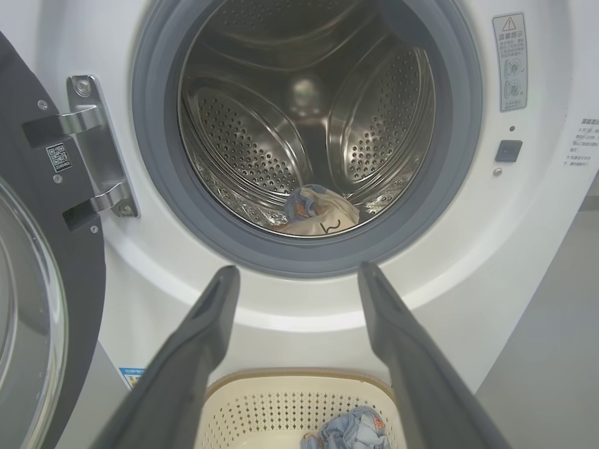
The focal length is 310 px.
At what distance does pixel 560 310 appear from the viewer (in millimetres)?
713

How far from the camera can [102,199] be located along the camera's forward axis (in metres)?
0.29

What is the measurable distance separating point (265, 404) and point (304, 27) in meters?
0.62

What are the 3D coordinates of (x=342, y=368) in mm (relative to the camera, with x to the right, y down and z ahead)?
(63, 215, 458)

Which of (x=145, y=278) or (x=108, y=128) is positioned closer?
(x=108, y=128)

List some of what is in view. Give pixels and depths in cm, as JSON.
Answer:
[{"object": "drum", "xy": [308, 94], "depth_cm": 57.0}]

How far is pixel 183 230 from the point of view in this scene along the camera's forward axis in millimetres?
357

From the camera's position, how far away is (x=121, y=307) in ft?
1.27

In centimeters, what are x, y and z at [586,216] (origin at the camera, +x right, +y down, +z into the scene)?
(107.5, -2.8, 108.5)

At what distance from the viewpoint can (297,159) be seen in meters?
0.66

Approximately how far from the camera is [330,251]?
38.7 centimetres

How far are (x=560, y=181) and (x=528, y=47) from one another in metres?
0.14

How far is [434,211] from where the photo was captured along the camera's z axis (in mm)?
339

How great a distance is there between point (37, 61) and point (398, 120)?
57.4 cm

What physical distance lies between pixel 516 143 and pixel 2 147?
0.43 meters

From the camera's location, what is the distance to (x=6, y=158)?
20.7 cm

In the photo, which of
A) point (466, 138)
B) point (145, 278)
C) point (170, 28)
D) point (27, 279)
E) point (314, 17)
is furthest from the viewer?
point (314, 17)

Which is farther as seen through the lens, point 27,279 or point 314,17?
point 314,17
